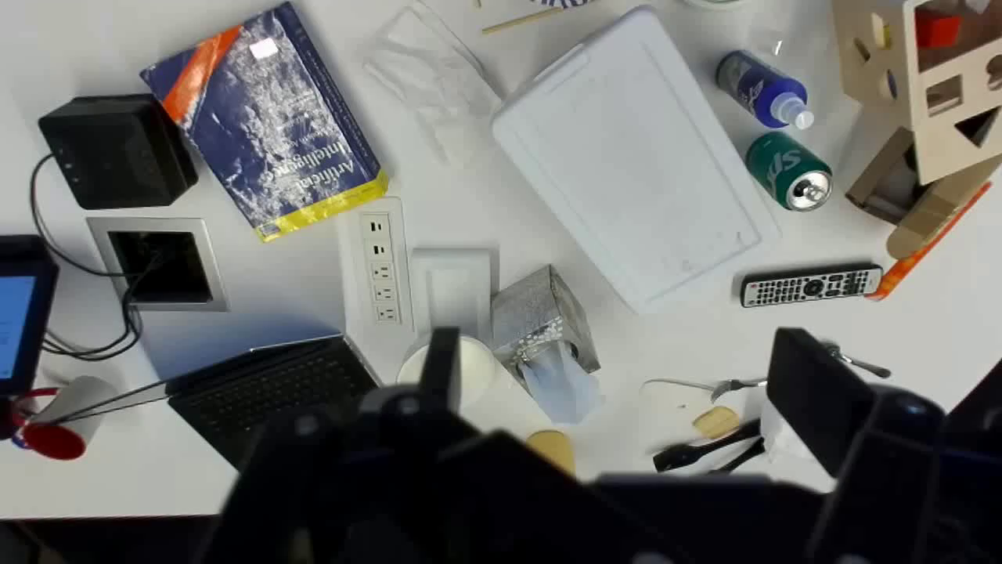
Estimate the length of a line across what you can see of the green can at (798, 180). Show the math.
True size ≈ 12.2 cm
Edge pixels: (752, 143), (824, 201)
Size in pixels = √((824 − 752)² + (201 − 143)²) = 92 px
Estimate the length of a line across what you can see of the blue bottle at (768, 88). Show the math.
True size ≈ 4.9 cm
Edge pixels: (753, 114), (778, 71)
Size in pixels = √((778 − 753)² + (114 − 71)²) = 50 px
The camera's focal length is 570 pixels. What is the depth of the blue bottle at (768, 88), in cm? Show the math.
Distance from the camera = focal length × true size / size in pixels = 570 × 4.9 / 50 = 55.9 cm
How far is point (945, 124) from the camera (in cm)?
61.8
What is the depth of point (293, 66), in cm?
66.4
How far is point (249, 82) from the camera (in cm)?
67.1
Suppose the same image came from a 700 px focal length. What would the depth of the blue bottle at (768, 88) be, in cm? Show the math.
Distance from the camera = focal length × true size / size in pixels = 700 × 4.9 / 50 = 68.6 cm
